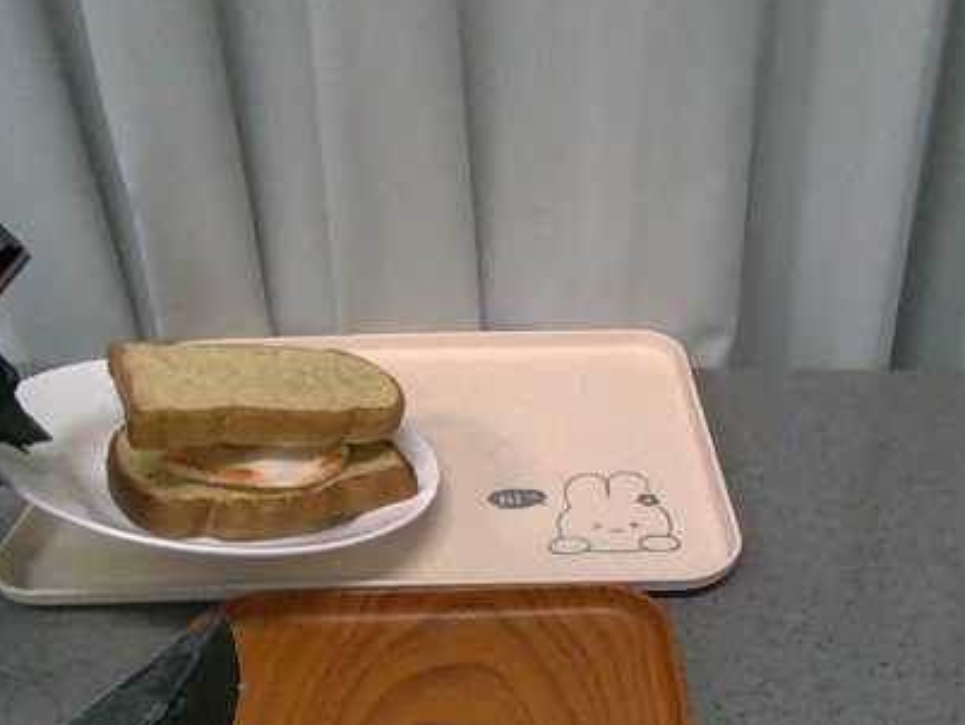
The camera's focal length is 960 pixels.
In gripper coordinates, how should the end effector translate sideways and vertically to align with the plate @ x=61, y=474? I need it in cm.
Aligning the claw with the plate @ x=61, y=474 in the gripper frame takes 23.6 centimeters to the left and 17.9 centimeters down.

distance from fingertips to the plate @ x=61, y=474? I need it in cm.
The Euclidean distance from the gripper fingertips to the plate @ x=61, y=474 is 42.6 centimeters.

